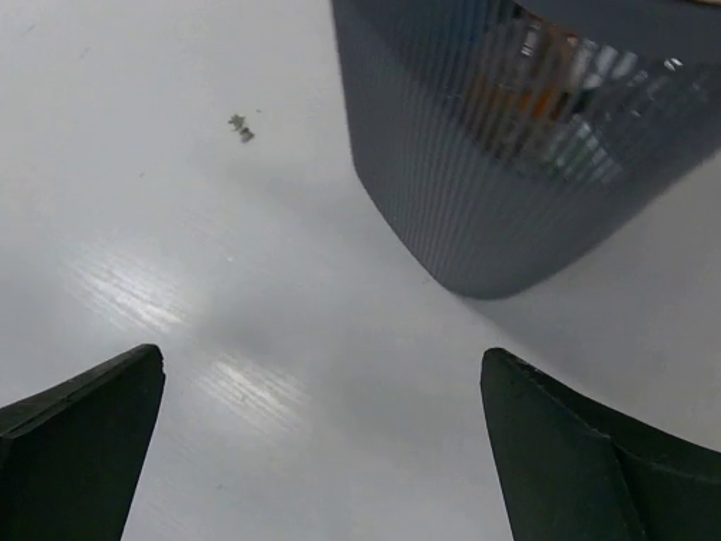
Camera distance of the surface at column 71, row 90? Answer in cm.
49.3 cm

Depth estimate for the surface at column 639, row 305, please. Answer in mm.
424 mm

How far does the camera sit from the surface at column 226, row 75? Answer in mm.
499 mm

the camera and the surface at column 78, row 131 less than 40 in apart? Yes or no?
yes

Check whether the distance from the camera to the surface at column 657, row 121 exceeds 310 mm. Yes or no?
no

